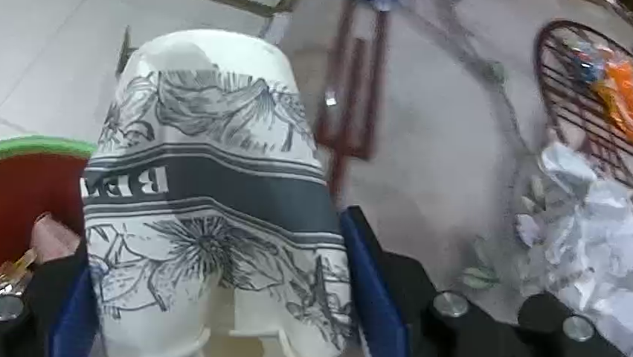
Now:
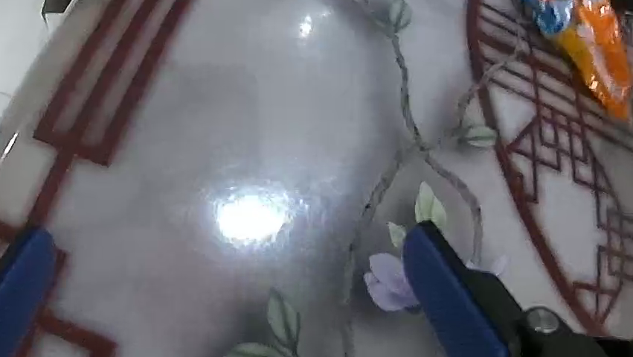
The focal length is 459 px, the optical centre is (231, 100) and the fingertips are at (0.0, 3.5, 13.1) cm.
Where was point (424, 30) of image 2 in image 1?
[514, 82]
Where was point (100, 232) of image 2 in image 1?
[372, 203]
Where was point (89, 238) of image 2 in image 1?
[367, 207]
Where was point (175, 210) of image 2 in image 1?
[410, 190]
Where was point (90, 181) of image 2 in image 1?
[359, 170]
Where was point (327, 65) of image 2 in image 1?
[469, 104]
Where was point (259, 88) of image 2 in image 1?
[437, 117]
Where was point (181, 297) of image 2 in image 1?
[426, 241]
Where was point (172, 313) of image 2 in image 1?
[424, 250]
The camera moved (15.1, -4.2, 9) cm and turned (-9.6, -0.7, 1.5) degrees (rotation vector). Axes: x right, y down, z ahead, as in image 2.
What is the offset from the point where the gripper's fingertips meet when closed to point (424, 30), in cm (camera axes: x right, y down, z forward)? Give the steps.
In image 1: (514, 82)
Lens distortion: too large to triangulate
Depth by eye ≈ 28.2 cm
Right of the camera ≈ 12.7 cm
Down from the camera ≈ -4.6 cm
Offset = (right, down, depth) - fingertips = (12.7, -4.6, 28.2) - (0.0, 3.5, 13.1) = (12.7, -8.1, 15.1) cm
Between the fingers? no
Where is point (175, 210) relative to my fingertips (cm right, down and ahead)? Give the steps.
In image 1: (410, 190)
Lens distortion: too large to triangulate
Depth by eye ≈ 20.0 cm
Right of the camera = (x - centre x) × depth / focal length = (175 - 231) × 20.0 / 459 = -2.4 cm
Down from the camera = (y - centre y) × depth / focal length = (210 - 100) × 20.0 / 459 = 4.8 cm
Offset = (right, down, depth) - fingertips = (-2.4, 4.8, 20.0) - (0.0, 3.5, 13.1) = (-2.4, 1.3, 6.9) cm
Between the fingers? no
